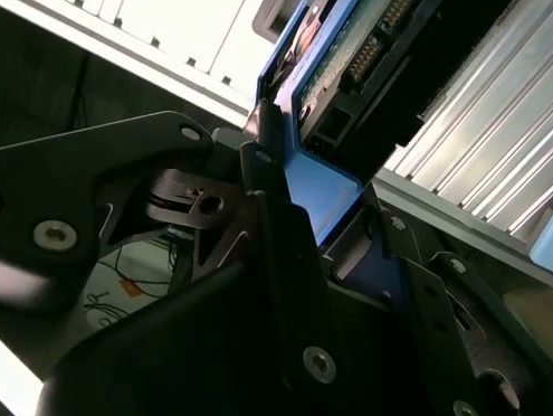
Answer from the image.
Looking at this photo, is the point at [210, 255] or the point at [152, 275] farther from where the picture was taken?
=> point at [152, 275]
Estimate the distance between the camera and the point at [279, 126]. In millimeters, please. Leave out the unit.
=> 151
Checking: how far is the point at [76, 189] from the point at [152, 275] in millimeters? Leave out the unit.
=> 1536
